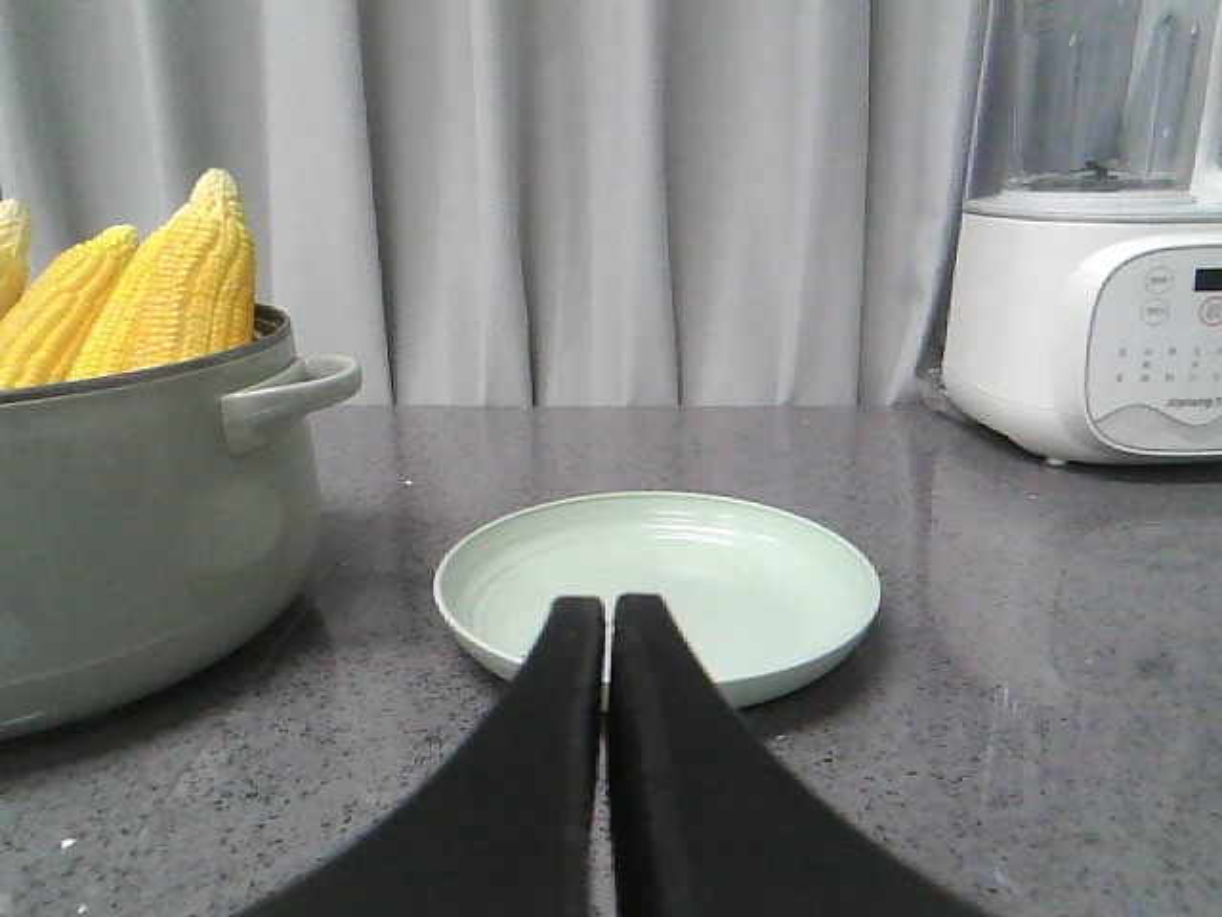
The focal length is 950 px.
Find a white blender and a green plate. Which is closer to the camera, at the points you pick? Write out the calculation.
White blender: at (1098, 325), depth ≈ 58.1 cm
Green plate: at (745, 575), depth ≈ 46.3 cm
Compare the depths: 46.3 < 58.1
Closer to the camera: green plate
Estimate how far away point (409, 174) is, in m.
0.78
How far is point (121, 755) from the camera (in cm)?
34.9
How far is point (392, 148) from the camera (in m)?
0.77
